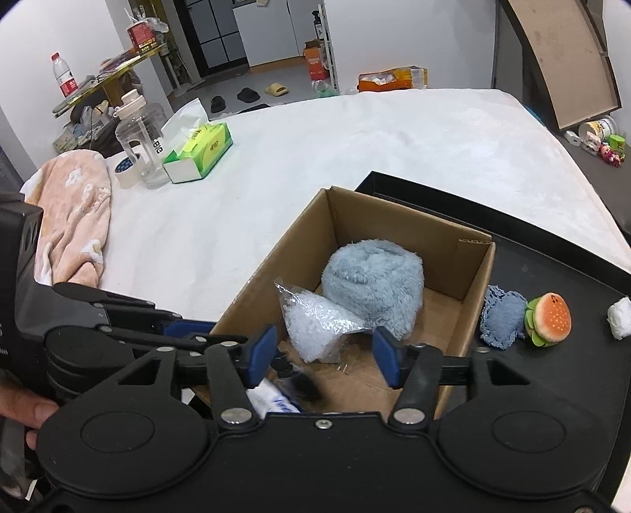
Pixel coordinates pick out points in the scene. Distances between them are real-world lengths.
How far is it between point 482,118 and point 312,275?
497 mm

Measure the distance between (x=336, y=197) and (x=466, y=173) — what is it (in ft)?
0.861

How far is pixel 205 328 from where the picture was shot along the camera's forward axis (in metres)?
0.204

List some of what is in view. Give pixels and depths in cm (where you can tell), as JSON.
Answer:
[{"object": "plush hamburger toy", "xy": [550, 320], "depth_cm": 20.9}, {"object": "white wad", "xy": [619, 317]}, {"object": "blue cloth scrap", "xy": [501, 322], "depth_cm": 23.7}]

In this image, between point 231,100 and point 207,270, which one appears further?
point 231,100

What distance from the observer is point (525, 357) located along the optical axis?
228 millimetres

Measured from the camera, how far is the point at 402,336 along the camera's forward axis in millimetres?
213

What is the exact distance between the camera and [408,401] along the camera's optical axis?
0.204 feet

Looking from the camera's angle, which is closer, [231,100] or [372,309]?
[372,309]

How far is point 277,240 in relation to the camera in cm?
37.7

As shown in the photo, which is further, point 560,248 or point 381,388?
point 560,248

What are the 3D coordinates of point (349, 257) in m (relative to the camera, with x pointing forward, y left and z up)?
(0.238, -0.020, 0.002)

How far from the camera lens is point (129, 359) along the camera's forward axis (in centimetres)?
10.6

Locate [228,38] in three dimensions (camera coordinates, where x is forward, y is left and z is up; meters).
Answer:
(2.382, 1.031, 2.387)

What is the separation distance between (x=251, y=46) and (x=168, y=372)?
292.2cm

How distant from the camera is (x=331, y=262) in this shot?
243 mm

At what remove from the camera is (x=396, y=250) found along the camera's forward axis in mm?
247

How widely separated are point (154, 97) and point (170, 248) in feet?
5.424
